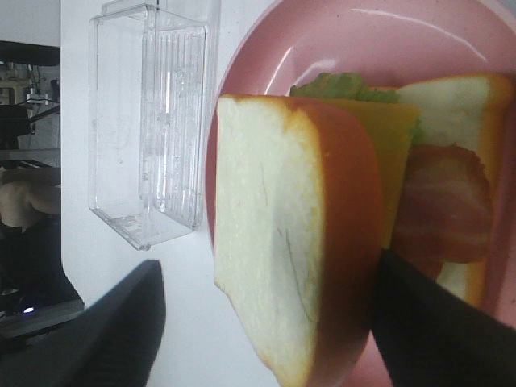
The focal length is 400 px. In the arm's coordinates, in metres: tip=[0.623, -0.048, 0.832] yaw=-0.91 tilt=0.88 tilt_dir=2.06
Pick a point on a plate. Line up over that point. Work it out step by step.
Plate: pixel (397, 42)
Spot straight below the gripper: (271, 277)
Gap right in the image ≈ -0.024 m (measured in the arm's xy plane; from this camera angle, the point appears right of the landing spot)
Gap up in the image ≈ 0.077 m
Image right, in the arm's axes = (cos(yaw), sin(yaw)) = (cos(-0.91), sin(-0.91)) = (0.614, -0.790)
Image up, in the arm's axes = (-sin(yaw), cos(yaw)) = (0.790, 0.614)
Move = gap right × image right + gap up × image up = -0.024 × (0.614, -0.790) + 0.077 × (0.790, 0.614) = (0.046, 0.066) m
Target = tip + move = (0.623, -0.048) + (0.046, 0.066) = (0.669, 0.018) m
Length of the move = √(0.046² + 0.066²) = 0.080 m
Lined up to begin with (within 0.02 m)? 0.080 ≥ 0.02, so no
